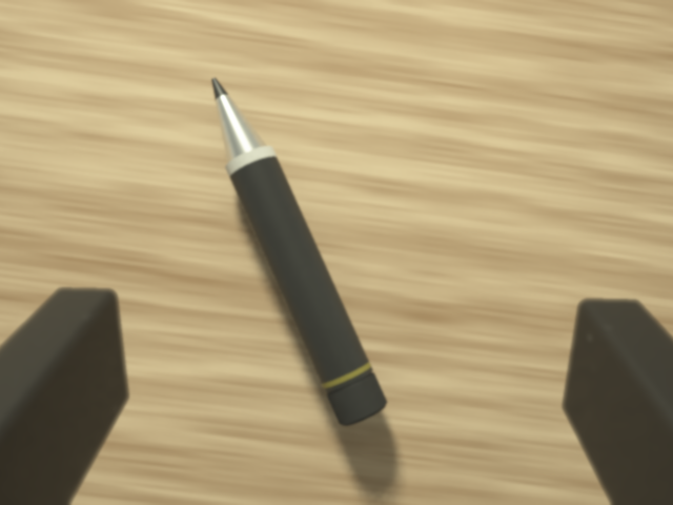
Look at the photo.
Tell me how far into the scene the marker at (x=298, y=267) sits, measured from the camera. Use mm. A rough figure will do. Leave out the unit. 196
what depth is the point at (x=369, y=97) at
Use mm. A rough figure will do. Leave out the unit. 217
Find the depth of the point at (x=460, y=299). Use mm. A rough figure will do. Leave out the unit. 213
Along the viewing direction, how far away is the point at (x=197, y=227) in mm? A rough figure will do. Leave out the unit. 212
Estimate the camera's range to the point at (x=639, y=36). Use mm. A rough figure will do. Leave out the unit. 222
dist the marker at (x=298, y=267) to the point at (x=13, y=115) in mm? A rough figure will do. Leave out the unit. 104
